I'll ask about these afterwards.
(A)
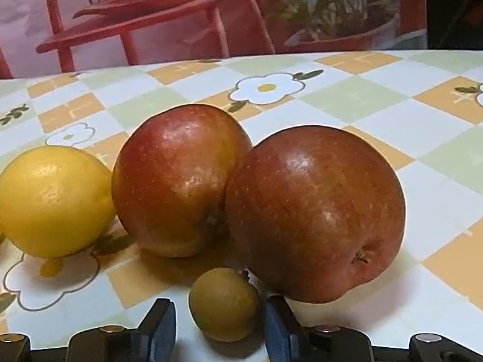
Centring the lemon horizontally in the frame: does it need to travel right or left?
right
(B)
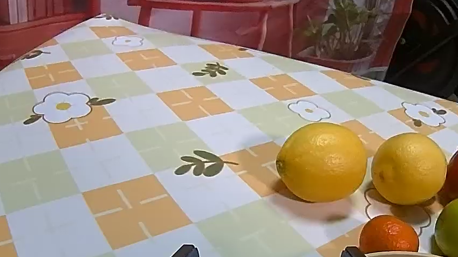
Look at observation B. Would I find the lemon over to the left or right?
right
